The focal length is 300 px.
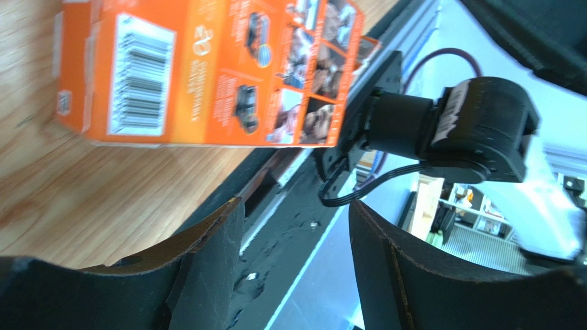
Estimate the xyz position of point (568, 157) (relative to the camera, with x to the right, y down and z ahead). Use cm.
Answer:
(48.7, -1.9, 52.8)

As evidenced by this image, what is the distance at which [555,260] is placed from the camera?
341mm

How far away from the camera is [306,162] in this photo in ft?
0.813

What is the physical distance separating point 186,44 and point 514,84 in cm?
26.0

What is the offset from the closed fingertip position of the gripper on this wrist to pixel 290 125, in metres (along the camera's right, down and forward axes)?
(-0.003, -0.043, 0.020)

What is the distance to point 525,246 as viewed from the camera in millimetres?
351

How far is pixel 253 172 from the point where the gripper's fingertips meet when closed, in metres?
0.060

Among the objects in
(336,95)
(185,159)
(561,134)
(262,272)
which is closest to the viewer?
(185,159)

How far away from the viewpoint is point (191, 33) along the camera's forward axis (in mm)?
103

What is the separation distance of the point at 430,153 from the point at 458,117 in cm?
3.8

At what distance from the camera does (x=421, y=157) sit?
26.9 cm

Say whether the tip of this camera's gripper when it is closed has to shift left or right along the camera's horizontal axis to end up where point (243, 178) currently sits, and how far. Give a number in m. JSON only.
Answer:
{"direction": "left", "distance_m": 0.034}

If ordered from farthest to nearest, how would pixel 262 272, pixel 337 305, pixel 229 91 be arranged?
pixel 337 305 → pixel 262 272 → pixel 229 91

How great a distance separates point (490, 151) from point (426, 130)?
0.188 feet

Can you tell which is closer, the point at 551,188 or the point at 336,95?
the point at 336,95

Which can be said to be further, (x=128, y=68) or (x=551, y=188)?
(x=551, y=188)

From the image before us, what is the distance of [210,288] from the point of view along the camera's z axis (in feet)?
0.301

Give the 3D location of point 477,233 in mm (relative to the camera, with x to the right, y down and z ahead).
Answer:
(2178, 802, 3581)

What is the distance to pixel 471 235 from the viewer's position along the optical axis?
11.755 ft

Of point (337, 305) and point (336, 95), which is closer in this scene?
point (336, 95)

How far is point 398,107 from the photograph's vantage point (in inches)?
11.19

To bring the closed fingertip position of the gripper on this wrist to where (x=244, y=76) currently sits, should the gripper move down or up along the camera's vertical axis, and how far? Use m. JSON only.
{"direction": "up", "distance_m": 0.059}

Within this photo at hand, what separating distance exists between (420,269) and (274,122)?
109 millimetres

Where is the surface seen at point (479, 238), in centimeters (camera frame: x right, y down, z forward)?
(217.8, 84.9, 354.5)

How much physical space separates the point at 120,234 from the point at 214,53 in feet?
0.287

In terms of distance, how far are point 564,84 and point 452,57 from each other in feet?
1.520

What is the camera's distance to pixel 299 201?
25.4 centimetres
